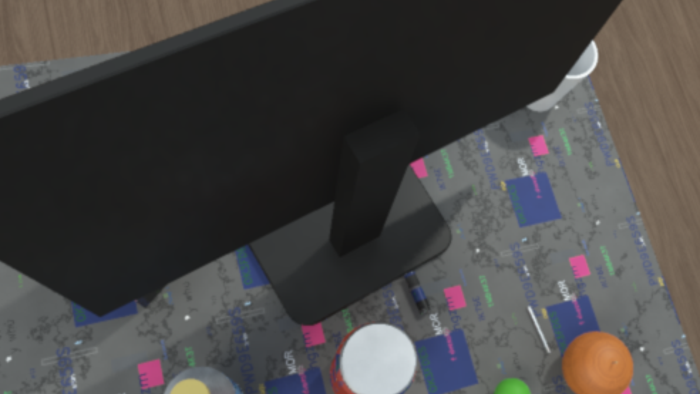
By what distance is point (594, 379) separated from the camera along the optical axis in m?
0.636

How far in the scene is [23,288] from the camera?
0.701 metres

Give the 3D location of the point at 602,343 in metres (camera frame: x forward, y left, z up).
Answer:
(0.650, -0.284, -0.164)

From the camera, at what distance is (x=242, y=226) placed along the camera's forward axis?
0.547 m

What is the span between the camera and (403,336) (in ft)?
1.836

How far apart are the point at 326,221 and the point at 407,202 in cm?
10.2

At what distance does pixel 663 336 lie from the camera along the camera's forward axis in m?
0.729

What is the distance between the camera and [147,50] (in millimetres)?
299

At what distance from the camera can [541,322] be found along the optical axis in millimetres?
725

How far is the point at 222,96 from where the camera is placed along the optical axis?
0.352 meters

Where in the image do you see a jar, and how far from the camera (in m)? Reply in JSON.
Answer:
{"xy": [373, 366], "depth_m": 0.548}

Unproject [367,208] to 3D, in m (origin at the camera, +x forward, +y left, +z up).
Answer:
(0.599, -0.018, -0.011)
